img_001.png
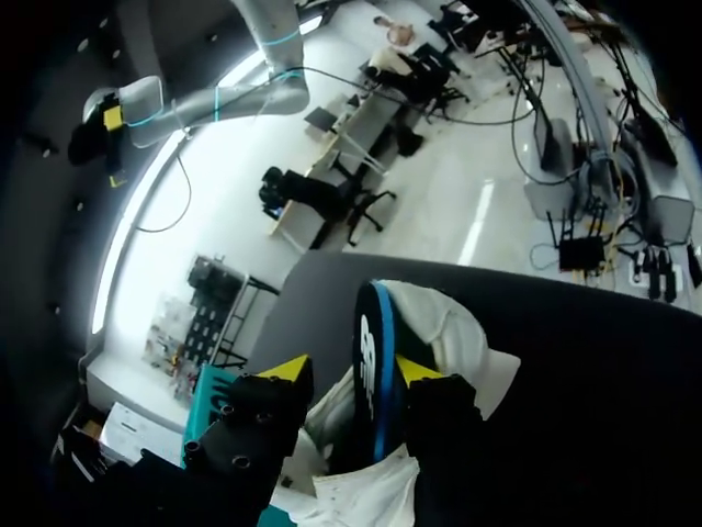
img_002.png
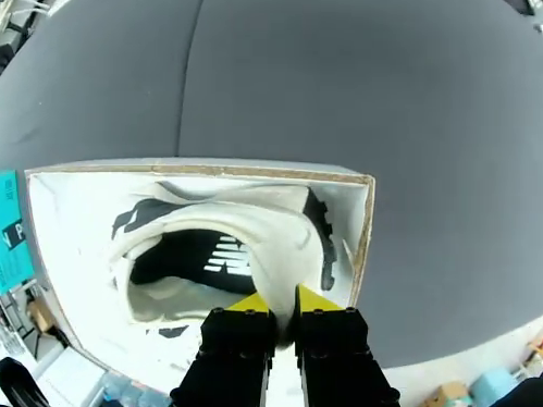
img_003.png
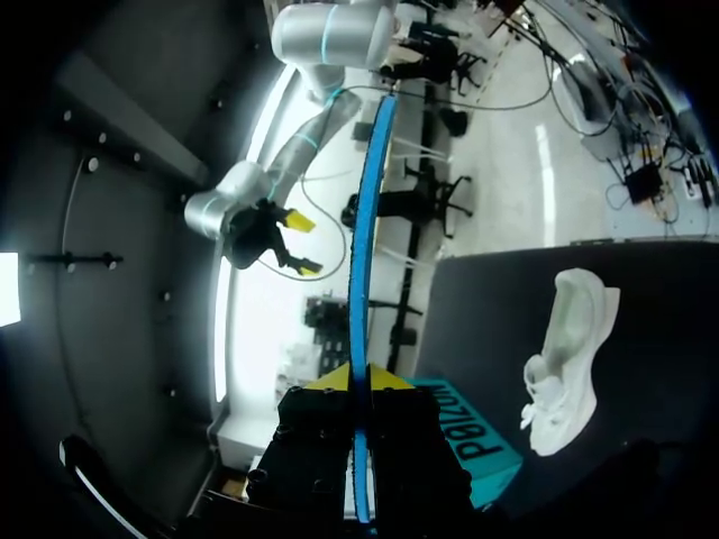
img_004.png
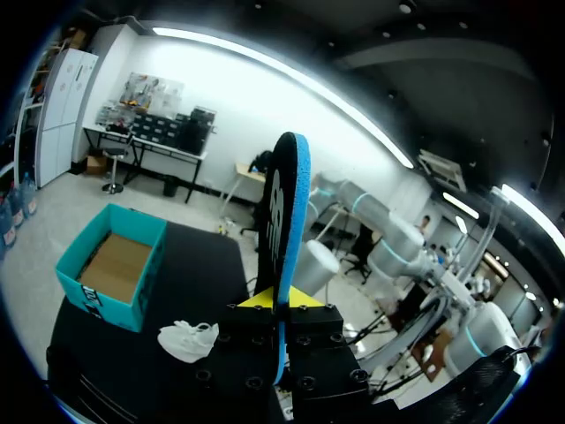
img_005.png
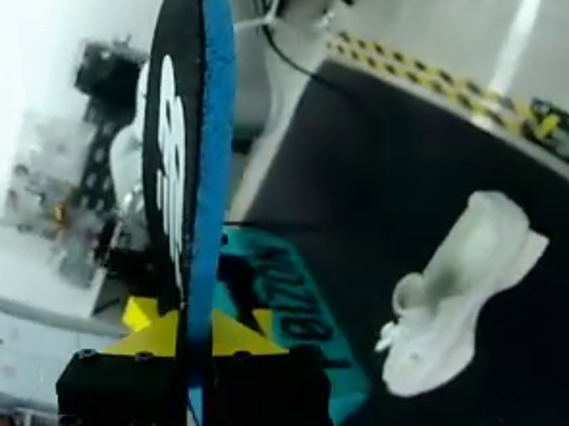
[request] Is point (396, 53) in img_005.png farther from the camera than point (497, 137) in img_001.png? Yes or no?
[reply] yes
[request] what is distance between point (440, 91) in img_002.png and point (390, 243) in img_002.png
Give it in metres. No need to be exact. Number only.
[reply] 0.2
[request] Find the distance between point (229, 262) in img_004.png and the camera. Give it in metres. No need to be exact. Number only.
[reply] 0.8
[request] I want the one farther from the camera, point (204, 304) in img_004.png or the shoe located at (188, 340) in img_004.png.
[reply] point (204, 304) in img_004.png
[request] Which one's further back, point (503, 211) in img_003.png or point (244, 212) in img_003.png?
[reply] point (503, 211) in img_003.png
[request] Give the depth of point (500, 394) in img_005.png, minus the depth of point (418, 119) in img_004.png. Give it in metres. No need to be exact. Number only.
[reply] -2.4
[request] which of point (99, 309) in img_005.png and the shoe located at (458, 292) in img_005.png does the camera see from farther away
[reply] point (99, 309) in img_005.png
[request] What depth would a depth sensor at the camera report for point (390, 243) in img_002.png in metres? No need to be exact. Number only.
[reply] 0.2
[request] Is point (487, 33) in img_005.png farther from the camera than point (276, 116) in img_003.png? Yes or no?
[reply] no
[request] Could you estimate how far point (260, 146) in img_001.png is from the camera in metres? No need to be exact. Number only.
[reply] 2.6
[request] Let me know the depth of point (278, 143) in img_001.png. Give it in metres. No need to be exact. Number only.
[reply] 2.7
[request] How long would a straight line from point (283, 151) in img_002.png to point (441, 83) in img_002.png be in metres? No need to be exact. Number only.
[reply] 0.2
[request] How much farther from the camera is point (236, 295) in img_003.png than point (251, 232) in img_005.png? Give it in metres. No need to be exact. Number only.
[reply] 2.2
